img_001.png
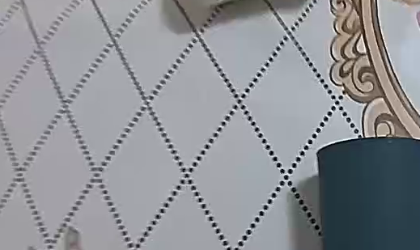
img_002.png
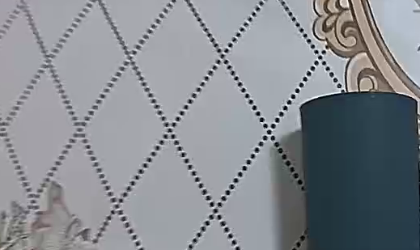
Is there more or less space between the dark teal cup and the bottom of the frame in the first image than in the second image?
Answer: less
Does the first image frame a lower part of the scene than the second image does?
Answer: no
